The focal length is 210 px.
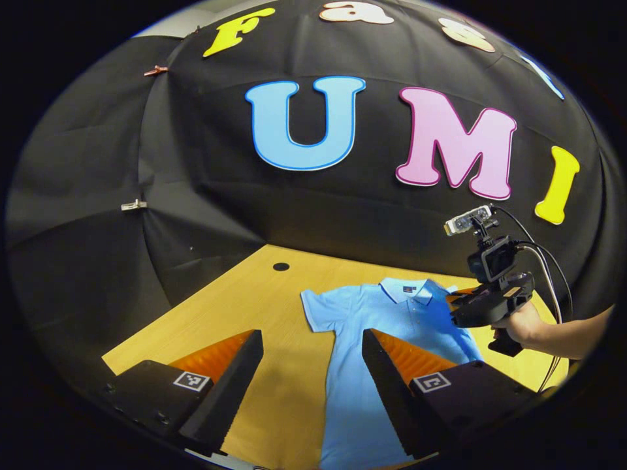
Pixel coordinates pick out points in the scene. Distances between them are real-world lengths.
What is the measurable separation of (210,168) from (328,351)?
688mm

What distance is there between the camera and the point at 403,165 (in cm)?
46.2

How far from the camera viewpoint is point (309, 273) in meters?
0.61

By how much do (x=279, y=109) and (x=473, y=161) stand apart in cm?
53.8

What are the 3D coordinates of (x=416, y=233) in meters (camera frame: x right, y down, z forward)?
(0.291, -0.007, 0.552)

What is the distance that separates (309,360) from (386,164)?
515 millimetres

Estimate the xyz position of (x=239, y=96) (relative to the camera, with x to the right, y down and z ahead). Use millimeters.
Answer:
(-230, -482, 481)

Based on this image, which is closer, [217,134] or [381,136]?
[381,136]

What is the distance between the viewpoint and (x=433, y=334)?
347 mm

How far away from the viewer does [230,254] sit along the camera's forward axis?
0.78 m

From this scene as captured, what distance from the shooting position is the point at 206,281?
75.5cm

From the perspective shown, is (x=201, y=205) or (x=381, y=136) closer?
(x=381, y=136)

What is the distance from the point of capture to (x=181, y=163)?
0.63 meters

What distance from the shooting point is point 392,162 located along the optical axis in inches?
18.44

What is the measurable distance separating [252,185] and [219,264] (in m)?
0.39

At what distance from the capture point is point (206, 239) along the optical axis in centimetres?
71.8

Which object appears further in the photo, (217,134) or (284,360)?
(217,134)
